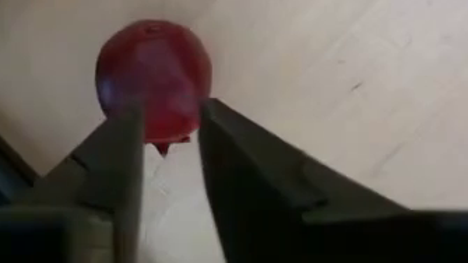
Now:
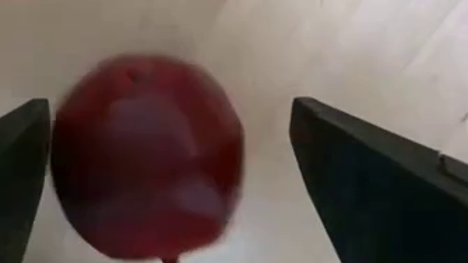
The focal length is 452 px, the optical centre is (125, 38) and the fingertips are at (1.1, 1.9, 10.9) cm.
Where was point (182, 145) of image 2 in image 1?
[174, 74]
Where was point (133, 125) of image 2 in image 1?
[147, 58]
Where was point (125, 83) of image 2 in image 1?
[146, 35]
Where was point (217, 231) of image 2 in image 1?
[189, 126]
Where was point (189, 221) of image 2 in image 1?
[174, 117]
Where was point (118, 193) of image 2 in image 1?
[134, 95]
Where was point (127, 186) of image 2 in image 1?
[140, 92]
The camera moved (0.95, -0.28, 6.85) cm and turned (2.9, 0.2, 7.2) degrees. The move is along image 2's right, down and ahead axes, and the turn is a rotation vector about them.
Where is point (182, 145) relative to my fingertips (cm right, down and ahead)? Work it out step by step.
In image 1: (174, 74)
Lens distortion: small
With the camera's turn undone = (174, 74) rotated by (-2.9, -0.2, -7.2) degrees = (178, 91)
Shift in y = 91 - 145 = -54 px
Pixels from centre = 91 - 38 = 53 px
Depth = (focal length × move down - pixels from centre × move ahead) / shift = (452 × (-0.28) - 53 × 6.85) / (-54) = (-126.56 - 363.05) / (-54) = -489.61 / (-54) = 9.1 cm
Right of the camera = (x - centre x) × depth / focal length = (182 - 125) × 9.1 / 452 = 1.1 cm
Down from the camera = (y - centre y) × depth / focal length = (145 - 38) × 9.1 / 452 = 2.2 cm
Offset = (right, down, depth) - fingertips = (1.1, 2.2, 9.1) - (1.1, 1.9, 10.9) = (0.0, 0.3, -1.8) cm
If I closed now, would that point be between the fingertips? yes
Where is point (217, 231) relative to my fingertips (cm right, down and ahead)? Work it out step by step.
In image 1: (189, 126)
Lens distortion: small
With the camera's turn undone = (189, 126) rotated by (-2.9, -0.2, -7.2) degrees = (200, 141)
Shift in y = 141 - 231 = -90 px
Pixels from centre = 141 - 38 = 103 px
Depth = (focal length × move down - pixels from centre × move ahead) / shift = (452 × (-0.28) - 103 × 6.85) / (-90) = (-126.56 - 705.55) / (-90) = -832.11 / (-90) = 9.2 cm
Right of the camera = (x - centre x) × depth / focal length = (217 - 125) × 9.2 / 452 = 1.9 cm
Down from the camera = (y - centre y) × depth / focal length = (231 - 38) × 9.2 / 452 = 3.9 cm
Offset = (right, down, depth) - fingertips = (1.9, 3.9, 9.2) - (1.1, 1.9, 10.9) = (0.8, 2.0, -1.7) cm
If I closed now, would that point be between the fingertips? maybe
